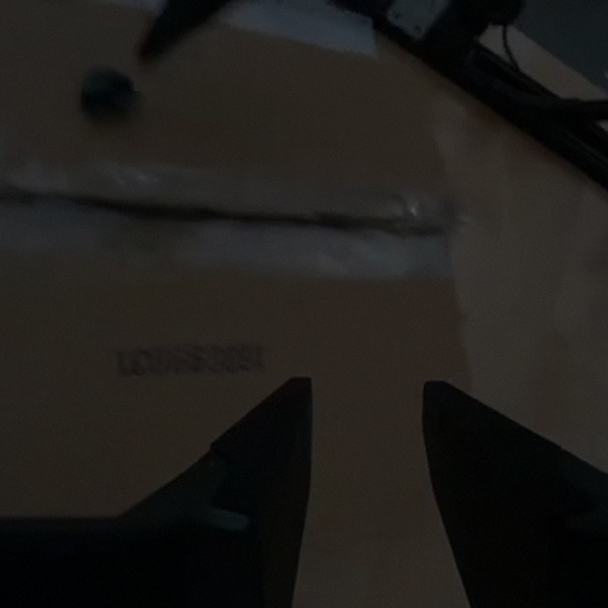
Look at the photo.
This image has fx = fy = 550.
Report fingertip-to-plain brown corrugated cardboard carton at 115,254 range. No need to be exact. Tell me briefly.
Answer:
7 inches from the fingertips.
